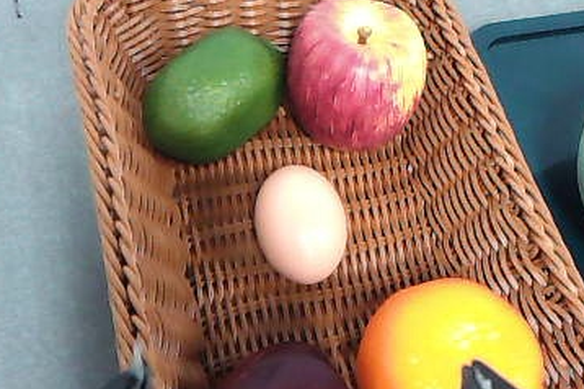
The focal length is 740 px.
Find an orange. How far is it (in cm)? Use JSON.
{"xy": [439, 324], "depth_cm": 30.4}
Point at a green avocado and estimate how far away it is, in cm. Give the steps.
Location: (217, 93)
Endpoints: (154, 145), (272, 48)
Apparent span = sqrt((272 - 154)^2 + (145 - 48)^2) = 153 px
Physical span: about 7.7 cm
Distance from the camera = focal length * physical span / apparent span = 740 * 7.7 / 153 = 37.2 cm
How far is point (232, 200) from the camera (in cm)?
38.5
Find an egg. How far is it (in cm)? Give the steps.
Location: (300, 216)
Endpoints: (300, 165), (300, 283)
Apparent span = 283 - 165 = 118 px
Physical span: about 5.8 cm
Distance from the camera = focal length * physical span / apparent span = 740 * 5.8 / 118 = 36.4 cm
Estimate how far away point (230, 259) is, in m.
0.371
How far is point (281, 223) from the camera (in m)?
0.344
